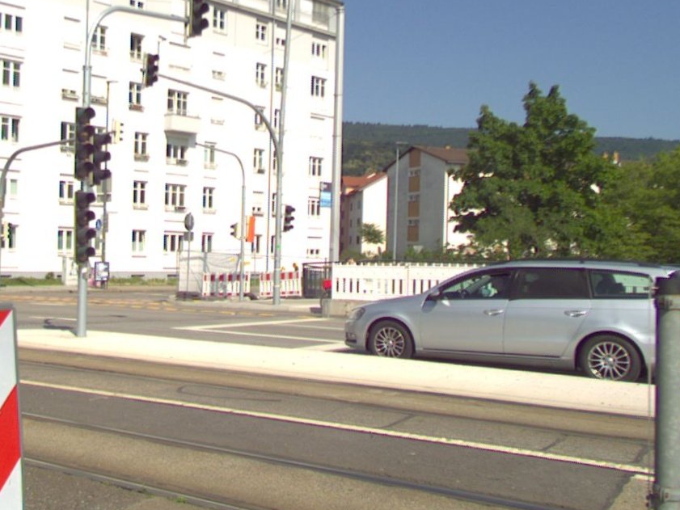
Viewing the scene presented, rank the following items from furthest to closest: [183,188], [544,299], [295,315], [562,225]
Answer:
[183,188]
[562,225]
[295,315]
[544,299]

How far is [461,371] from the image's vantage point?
10.1 m

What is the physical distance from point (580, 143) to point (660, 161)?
1557cm

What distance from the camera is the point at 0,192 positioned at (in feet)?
112

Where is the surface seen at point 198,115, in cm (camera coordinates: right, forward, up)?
(-880, 4940, 841)

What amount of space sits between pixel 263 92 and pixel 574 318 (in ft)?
151

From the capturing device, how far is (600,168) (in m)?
42.7

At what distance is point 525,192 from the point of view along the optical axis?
4131 cm

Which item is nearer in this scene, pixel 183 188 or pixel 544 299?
pixel 544 299

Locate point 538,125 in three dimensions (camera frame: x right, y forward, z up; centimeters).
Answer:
(963, 4336, 633)

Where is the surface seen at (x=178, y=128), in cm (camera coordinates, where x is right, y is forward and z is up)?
(-962, 4723, 733)

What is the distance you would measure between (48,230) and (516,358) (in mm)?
35311

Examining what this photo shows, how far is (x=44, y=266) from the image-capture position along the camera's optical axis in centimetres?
4111

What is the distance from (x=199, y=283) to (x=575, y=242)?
20341 millimetres

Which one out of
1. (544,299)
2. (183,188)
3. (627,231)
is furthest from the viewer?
(183,188)

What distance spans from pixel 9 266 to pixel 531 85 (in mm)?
28475

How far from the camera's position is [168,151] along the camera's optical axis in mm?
50501

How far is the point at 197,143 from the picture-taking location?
49.6 meters

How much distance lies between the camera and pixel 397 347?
11.4 metres

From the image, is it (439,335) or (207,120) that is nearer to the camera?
(439,335)

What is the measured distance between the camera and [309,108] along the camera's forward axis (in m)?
58.2

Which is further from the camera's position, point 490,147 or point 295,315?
point 490,147

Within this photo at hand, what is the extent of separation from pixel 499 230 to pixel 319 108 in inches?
943
